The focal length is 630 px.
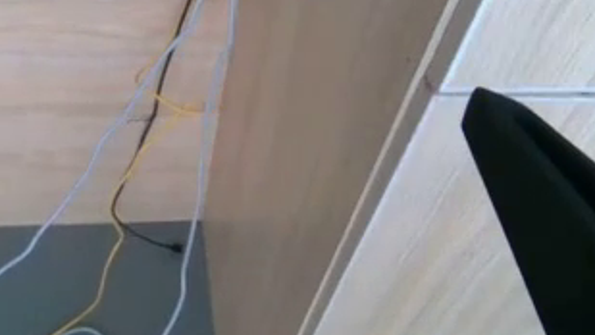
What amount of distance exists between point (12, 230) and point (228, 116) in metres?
0.506

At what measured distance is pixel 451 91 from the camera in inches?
16.08

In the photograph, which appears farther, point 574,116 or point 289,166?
point 289,166

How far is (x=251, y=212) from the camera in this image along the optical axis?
813 mm

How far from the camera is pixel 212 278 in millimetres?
1105

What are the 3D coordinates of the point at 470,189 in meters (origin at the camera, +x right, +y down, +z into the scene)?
(0.115, 0.015, 0.464)

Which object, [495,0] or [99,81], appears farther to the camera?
[99,81]

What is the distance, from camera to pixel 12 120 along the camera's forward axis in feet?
3.131

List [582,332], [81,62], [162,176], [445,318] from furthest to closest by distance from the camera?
[162,176]
[81,62]
[445,318]
[582,332]

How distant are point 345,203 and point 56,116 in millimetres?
630

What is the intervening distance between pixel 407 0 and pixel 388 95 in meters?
0.063

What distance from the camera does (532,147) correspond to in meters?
0.118

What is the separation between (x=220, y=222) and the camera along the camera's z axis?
1.024 meters

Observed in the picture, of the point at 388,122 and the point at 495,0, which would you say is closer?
the point at 495,0

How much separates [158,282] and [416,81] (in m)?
0.839

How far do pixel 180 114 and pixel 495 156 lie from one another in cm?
91.4

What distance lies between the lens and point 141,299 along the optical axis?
111.1 centimetres

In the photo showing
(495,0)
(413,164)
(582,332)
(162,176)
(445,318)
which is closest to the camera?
(582,332)

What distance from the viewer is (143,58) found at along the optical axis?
2.990 feet

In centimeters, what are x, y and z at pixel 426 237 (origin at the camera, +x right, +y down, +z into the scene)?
(9.2, 5.2, 49.9)

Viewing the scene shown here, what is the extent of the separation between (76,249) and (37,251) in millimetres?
71

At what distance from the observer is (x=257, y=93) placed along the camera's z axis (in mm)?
775

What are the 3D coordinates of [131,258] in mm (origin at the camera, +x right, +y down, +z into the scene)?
(-306, 172, 1147)
